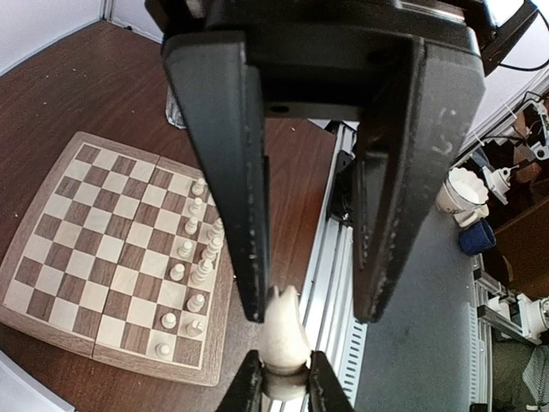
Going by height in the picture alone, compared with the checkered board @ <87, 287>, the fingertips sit lower.
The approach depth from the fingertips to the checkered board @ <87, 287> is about 0.143 m.
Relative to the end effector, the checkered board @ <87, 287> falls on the left.
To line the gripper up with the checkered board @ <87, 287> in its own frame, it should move 0.220 m left and 0.097 m down.
